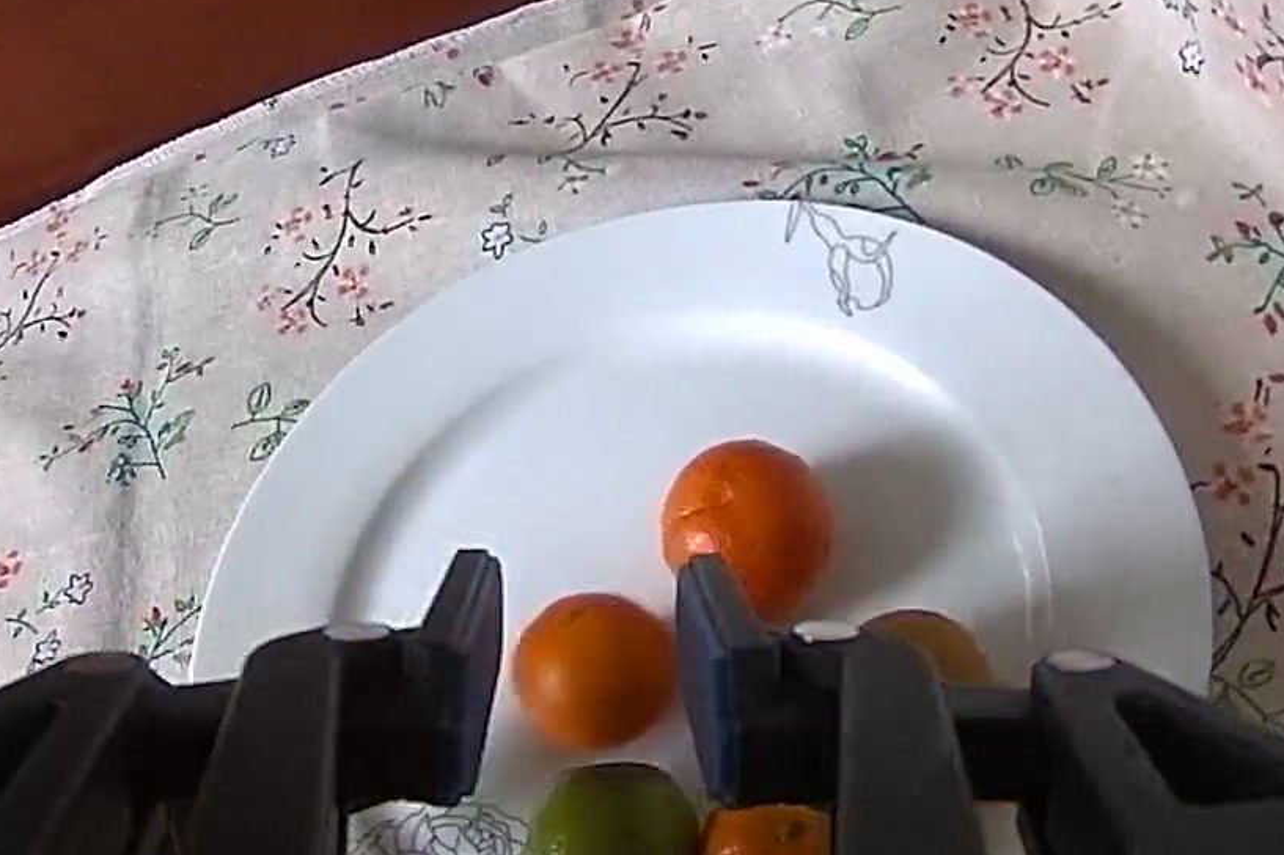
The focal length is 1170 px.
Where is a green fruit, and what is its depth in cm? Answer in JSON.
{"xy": [616, 833], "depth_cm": 17.4}
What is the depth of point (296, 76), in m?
0.38
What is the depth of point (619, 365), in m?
0.27
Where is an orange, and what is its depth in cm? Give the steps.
Pixel: (748, 508)
Edge pixels: (677, 478), (826, 565)
Size in pixels = √((826 − 677)² + (565 − 478)²) = 173 px
Real size ≈ 3.2 cm
Depth = focal length × real size ÷ size in pixels = 1170 × 3.2 ÷ 173 = 21.6 cm
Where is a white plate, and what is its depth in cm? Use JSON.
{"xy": [1001, 472], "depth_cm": 21.9}
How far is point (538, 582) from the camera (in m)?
0.24
